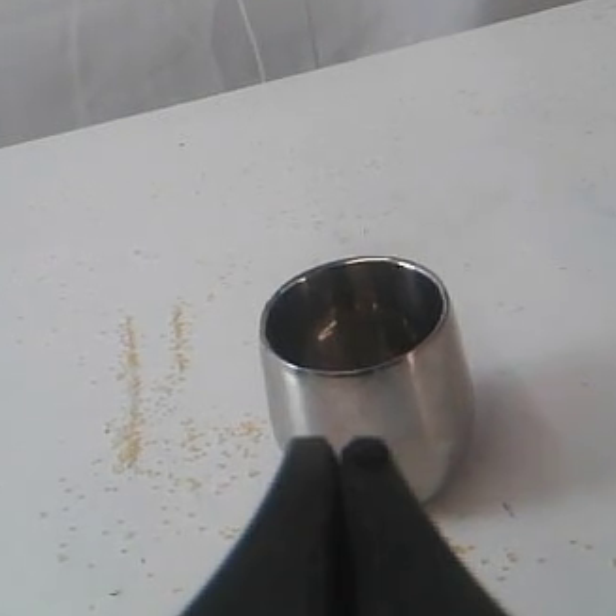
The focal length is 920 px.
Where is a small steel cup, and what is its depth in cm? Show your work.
Location: (341, 373)
Edge pixels: (267, 398), (466, 367)
Span in the image = √((466 − 267)² + (398 − 367)²) = 201 px
Physical span ≈ 7.1 cm
Depth = focal length × physical span / span in the image = 920 × 7.1 / 201 = 32.5 cm
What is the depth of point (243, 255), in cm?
50.2
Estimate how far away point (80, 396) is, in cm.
42.4
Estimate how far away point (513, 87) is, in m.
0.63
